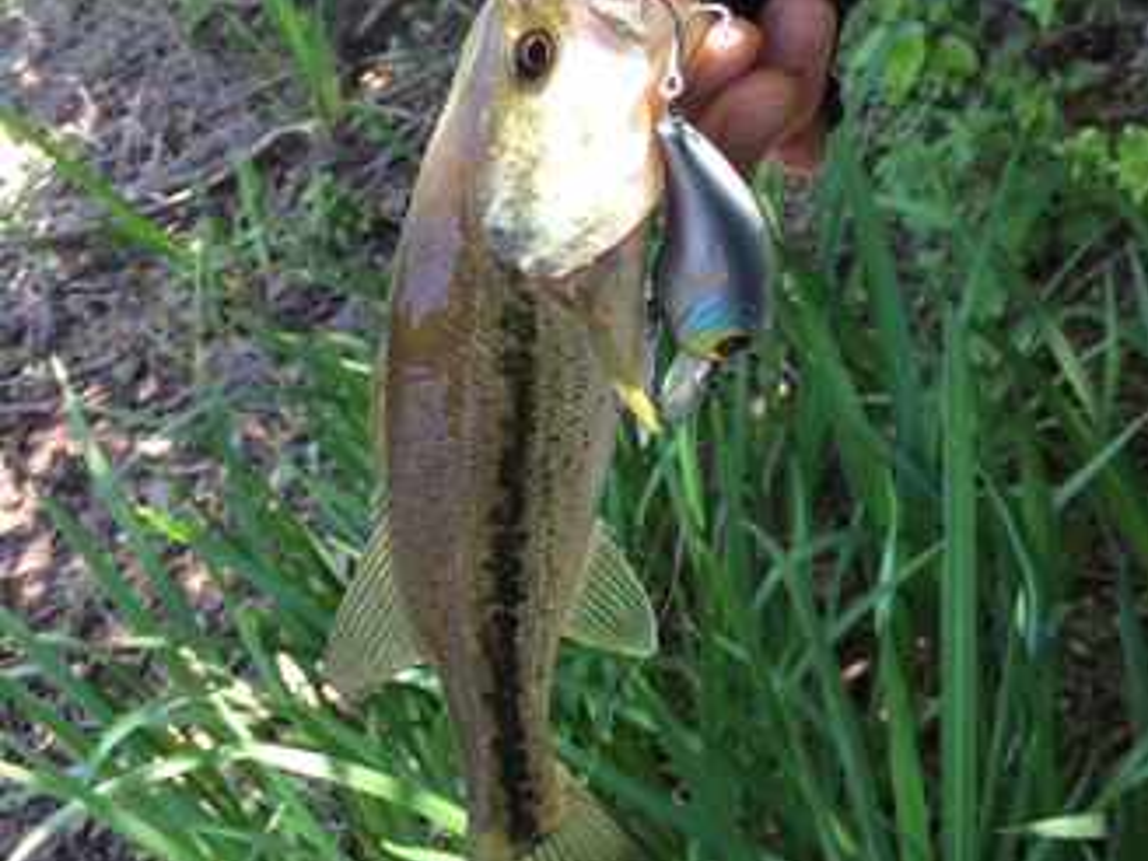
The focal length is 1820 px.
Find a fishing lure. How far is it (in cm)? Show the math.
Pixel: (705, 250)
Edges: (694, 12), (694, 404)
Span in the image = 404 - 12 = 392 px
Physical span: about 8.5 cm
Depth = focal length * physical span / span in the image = 1820 * 8.5 / 392 = 39.5 cm
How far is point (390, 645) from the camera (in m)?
0.43
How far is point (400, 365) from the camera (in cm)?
40.0
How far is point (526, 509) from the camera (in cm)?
41.0
